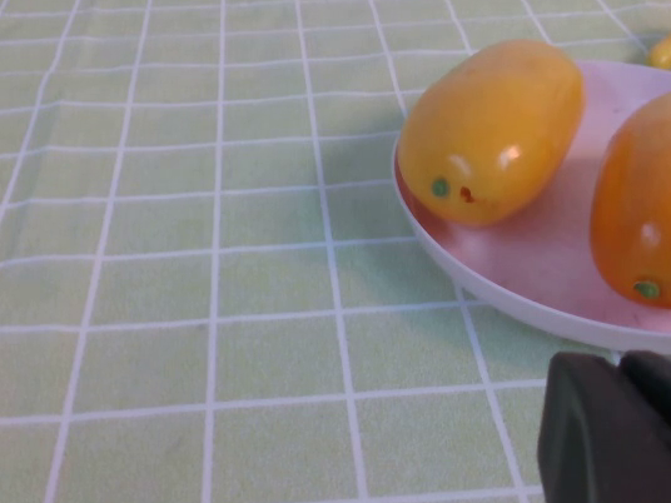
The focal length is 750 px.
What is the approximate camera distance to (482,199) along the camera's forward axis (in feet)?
0.881

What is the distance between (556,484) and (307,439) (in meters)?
0.147

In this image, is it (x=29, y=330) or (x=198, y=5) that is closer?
(x=29, y=330)

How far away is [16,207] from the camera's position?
335 mm

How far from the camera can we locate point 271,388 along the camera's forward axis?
10.27 inches

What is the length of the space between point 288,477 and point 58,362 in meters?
0.096

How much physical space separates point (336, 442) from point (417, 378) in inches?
1.50

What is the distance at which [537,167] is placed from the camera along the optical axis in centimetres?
27.4

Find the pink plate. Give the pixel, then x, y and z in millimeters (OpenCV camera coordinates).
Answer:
(521, 270), at (72, 8, 297)

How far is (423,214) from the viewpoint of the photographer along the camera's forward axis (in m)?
0.304

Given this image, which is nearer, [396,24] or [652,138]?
[652,138]

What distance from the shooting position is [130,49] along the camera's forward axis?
1.451 ft

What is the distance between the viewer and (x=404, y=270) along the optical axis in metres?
0.303

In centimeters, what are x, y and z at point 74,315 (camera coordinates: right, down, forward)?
(-9.9, 2.5, 28.6)

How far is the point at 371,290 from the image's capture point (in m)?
0.295

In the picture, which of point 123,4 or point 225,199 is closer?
point 225,199

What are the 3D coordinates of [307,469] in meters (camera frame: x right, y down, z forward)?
(-0.009, 0.069, 0.238)

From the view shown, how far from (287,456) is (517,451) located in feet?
0.239
